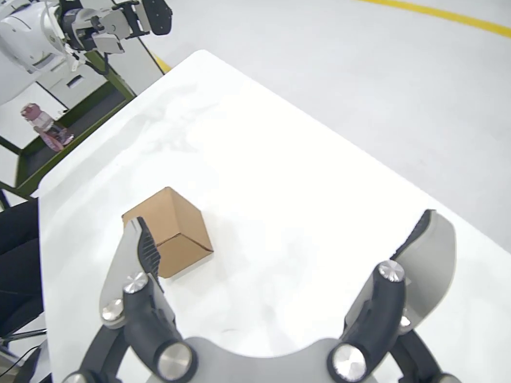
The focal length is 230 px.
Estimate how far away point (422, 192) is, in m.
0.29
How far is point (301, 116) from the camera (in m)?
0.41
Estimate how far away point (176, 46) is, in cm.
204.1
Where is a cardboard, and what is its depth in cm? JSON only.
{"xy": [176, 225], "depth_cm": 28.2}
